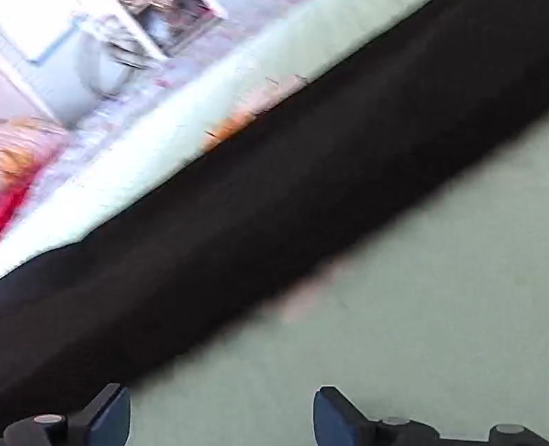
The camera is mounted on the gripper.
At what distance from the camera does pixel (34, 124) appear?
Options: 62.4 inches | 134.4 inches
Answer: 62.4 inches
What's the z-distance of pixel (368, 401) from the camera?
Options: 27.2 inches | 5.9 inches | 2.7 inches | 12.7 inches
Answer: 5.9 inches
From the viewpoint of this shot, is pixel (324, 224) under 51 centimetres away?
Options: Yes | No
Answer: Yes
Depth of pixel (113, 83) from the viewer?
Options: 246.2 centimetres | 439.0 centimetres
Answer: 246.2 centimetres
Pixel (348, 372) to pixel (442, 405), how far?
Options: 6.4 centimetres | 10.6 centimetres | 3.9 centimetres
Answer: 3.9 centimetres
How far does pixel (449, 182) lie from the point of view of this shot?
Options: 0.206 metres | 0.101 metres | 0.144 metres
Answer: 0.206 metres
